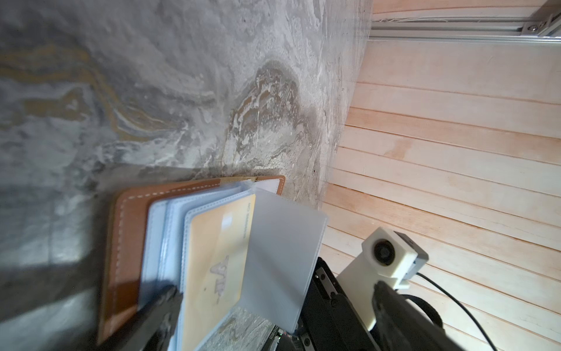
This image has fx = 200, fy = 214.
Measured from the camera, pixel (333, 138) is 46.8 centimetres away.
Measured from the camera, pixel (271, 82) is 15.1 centimetres away.
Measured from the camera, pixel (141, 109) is 7.4 centimetres away.
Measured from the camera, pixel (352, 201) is 65.6 centimetres away.
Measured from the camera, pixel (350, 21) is 31.8 centimetres away.
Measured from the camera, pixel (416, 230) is 59.2 centimetres away.
